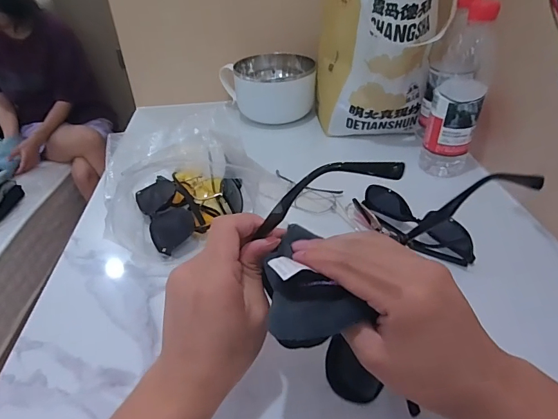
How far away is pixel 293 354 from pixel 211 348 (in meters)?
0.119

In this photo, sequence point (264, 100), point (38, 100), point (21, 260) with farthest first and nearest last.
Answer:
point (38, 100) > point (21, 260) > point (264, 100)

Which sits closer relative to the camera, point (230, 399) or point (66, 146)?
point (230, 399)

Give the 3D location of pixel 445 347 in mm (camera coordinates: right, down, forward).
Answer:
(93, 77, 216)

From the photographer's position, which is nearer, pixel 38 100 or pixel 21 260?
pixel 21 260

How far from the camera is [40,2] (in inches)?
58.19

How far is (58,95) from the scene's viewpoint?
60.81 inches

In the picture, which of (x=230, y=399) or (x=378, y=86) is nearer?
(x=230, y=399)

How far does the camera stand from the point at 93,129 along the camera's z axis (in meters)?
1.511

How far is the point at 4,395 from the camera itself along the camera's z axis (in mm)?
319

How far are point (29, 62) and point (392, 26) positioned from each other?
148.4cm

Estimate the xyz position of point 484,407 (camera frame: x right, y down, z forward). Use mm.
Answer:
(116, 112, 219)

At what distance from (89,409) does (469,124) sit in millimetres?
540

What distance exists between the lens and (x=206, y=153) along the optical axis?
57.9cm

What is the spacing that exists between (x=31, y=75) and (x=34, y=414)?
158.4cm

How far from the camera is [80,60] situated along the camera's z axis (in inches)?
63.57

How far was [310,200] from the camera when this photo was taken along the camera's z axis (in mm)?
524

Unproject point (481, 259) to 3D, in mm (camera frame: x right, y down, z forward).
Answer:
(264, 65, 507)

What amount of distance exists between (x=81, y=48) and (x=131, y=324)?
1.618 metres

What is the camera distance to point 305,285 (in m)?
0.250

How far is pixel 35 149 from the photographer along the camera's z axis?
1.465 meters

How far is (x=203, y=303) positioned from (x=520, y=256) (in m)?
0.405

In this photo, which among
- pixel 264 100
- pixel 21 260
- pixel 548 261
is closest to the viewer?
pixel 548 261
